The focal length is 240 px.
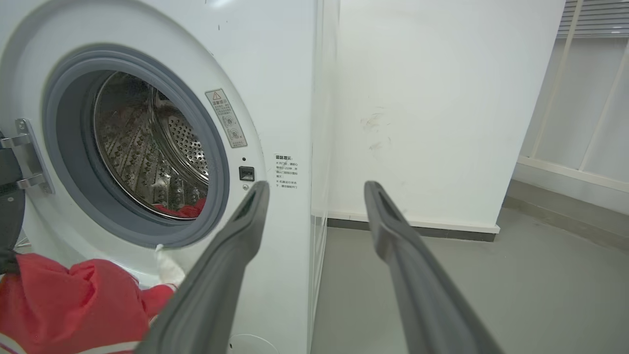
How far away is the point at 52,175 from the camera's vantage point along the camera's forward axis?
1.400 ft

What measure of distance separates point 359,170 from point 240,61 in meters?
0.754

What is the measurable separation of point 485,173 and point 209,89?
3.247ft

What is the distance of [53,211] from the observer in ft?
1.494

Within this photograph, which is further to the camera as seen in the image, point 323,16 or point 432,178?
point 432,178

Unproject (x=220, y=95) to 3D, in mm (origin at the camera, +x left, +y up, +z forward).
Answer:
(123, 105, 323)

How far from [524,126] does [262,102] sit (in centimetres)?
96.3

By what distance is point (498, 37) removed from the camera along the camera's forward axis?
0.746 meters

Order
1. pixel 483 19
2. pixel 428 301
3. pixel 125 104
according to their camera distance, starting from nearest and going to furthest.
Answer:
pixel 428 301
pixel 125 104
pixel 483 19

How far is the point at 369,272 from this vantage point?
0.828 m

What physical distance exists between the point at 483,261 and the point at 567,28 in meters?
1.132

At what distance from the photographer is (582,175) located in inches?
46.35

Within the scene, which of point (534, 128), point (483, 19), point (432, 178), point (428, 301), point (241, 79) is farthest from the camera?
point (534, 128)

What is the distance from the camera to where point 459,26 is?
753mm

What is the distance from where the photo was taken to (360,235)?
1021mm

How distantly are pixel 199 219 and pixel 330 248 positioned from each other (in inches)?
24.98

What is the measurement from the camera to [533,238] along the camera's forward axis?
3.289 feet

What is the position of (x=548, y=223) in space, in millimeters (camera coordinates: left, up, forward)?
(-1140, -239, 1125)

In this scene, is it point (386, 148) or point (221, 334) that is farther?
point (386, 148)

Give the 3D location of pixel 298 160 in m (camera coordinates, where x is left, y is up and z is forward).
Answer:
(0.020, 0.018, 0.321)

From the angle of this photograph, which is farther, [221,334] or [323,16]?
[323,16]

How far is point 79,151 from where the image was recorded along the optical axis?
0.444 metres

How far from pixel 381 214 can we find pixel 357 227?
1.014 meters
